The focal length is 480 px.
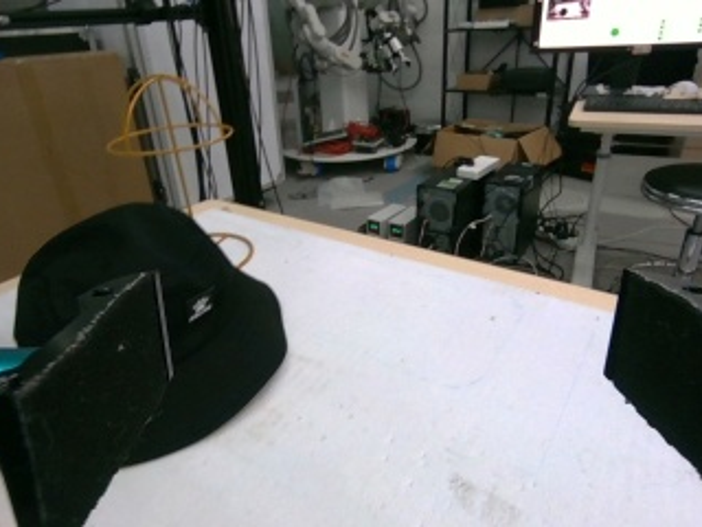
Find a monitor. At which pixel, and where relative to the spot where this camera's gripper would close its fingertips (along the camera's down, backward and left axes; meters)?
(654, 23), offset (-0.775, -1.432, -0.965)

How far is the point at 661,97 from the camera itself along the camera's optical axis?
1509 mm

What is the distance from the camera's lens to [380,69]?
3.399m

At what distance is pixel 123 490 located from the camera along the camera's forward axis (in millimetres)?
351

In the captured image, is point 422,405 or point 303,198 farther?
point 303,198

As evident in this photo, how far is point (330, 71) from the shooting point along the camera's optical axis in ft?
10.846

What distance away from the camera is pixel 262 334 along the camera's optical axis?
1.523 ft

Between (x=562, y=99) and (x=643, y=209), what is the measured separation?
3.496 feet

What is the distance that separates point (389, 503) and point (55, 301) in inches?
11.71

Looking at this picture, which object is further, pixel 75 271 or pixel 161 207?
pixel 161 207

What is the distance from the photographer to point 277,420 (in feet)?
1.337

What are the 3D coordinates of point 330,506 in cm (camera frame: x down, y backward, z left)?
(17.1, -33.4, 1.5)

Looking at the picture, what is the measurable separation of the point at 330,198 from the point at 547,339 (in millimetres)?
2429

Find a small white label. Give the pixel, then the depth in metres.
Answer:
(198, 306), 0.411 metres

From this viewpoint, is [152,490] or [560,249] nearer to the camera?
[152,490]

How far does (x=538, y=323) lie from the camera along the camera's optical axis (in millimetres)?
516

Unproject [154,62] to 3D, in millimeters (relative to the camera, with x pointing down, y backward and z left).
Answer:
(-896, -2087, 876)

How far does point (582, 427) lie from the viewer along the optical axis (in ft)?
1.273

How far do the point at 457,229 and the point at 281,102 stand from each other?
2047 millimetres
